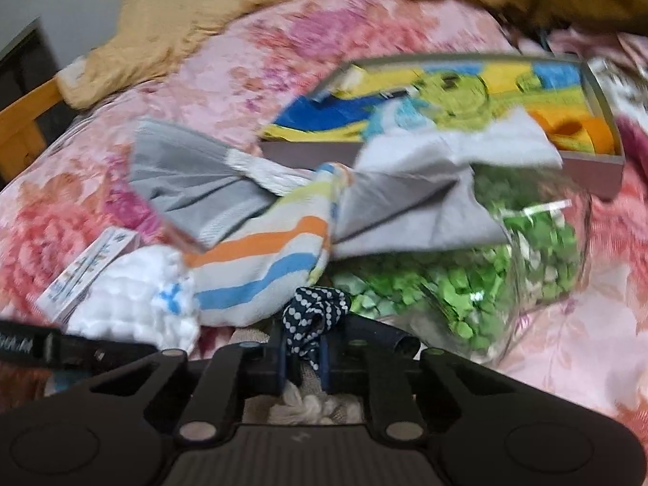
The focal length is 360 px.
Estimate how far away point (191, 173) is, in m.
0.218
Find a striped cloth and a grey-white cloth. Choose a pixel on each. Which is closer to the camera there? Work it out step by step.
Striped cloth: at (250, 274), depth ≈ 17.8 cm
Grey-white cloth: at (179, 169), depth ≈ 21.8 cm
Depths: 17.8 < 21.8
Answer: striped cloth
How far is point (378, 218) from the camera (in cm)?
17.4
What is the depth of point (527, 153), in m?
0.149
